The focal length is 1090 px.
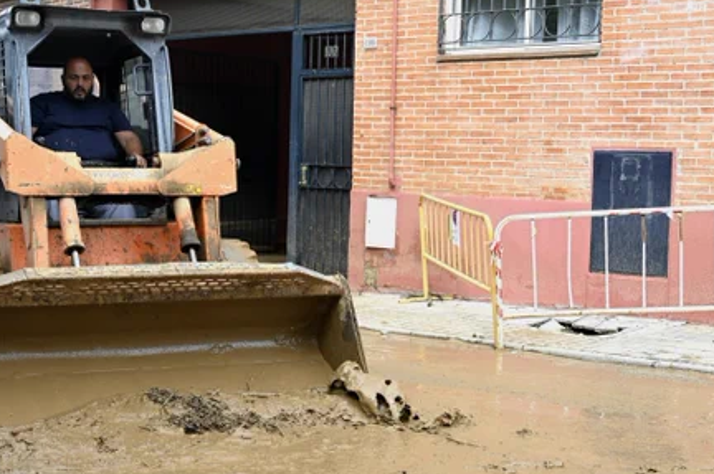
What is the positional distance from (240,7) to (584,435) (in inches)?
370

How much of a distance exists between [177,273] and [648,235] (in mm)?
5599

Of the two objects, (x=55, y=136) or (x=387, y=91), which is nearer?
(x=55, y=136)

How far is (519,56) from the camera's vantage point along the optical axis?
10.6 m

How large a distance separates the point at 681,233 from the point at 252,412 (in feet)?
17.1

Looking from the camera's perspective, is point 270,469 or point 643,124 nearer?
point 270,469

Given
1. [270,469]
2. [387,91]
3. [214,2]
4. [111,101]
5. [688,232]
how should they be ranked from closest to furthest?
[270,469] < [111,101] < [688,232] < [387,91] < [214,2]

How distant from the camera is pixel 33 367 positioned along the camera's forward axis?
5.69 meters

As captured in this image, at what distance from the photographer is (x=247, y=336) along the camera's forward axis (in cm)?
626

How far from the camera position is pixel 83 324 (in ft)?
19.1

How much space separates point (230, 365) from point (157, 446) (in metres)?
1.08

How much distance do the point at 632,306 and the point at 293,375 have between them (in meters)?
4.77

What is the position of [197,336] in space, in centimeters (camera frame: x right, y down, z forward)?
(-90, 56, 612)

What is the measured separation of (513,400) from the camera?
671cm

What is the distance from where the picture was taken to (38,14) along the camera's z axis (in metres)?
6.60

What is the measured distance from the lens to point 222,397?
577 centimetres

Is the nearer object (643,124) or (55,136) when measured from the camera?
(55,136)

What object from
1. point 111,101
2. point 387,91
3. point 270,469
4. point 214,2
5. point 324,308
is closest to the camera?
point 270,469

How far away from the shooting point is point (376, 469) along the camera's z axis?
494cm

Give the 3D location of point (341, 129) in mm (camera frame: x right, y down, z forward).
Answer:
(-180, -1220, 12388)

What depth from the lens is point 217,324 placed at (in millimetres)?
6148

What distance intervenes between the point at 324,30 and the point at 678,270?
5048 millimetres

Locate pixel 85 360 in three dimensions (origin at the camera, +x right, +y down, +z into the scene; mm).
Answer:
(-1462, 667, 5816)
